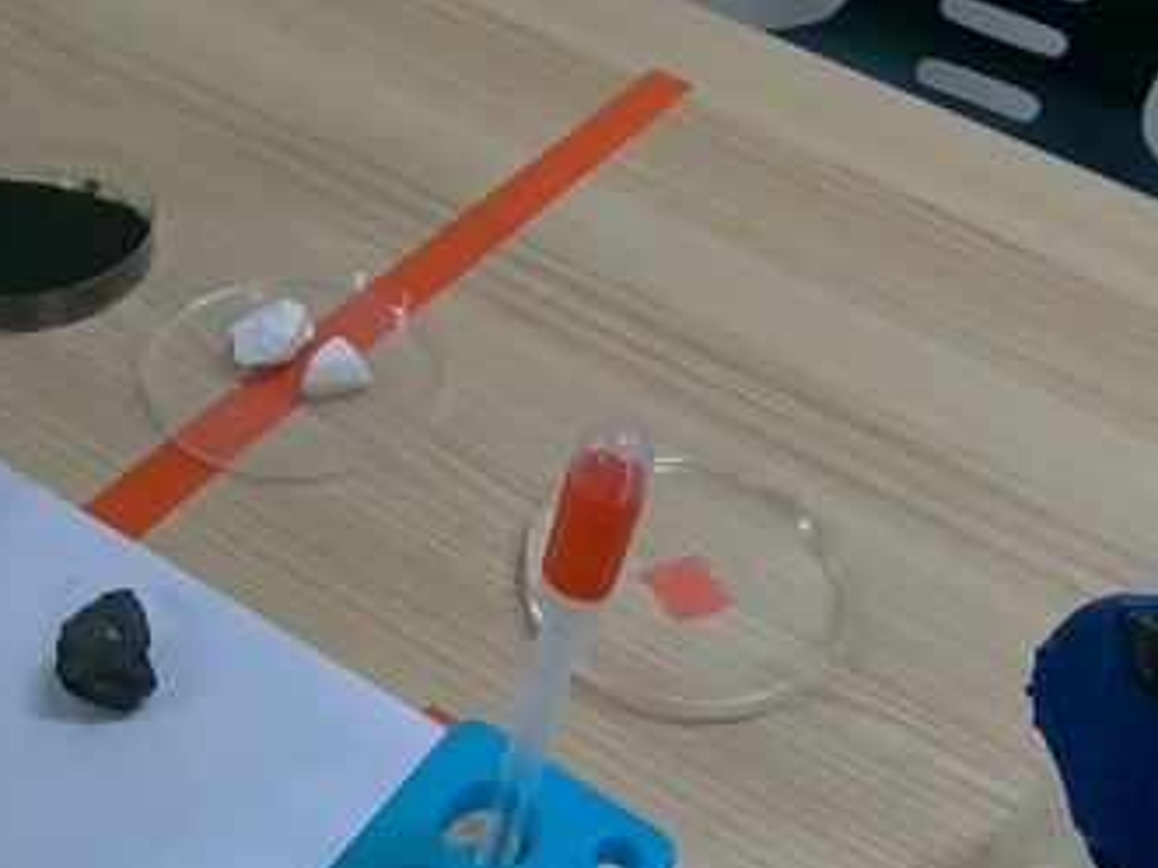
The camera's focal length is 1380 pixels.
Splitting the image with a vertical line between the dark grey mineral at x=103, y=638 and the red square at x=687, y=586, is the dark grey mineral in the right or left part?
left
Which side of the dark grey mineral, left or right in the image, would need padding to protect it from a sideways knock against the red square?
right
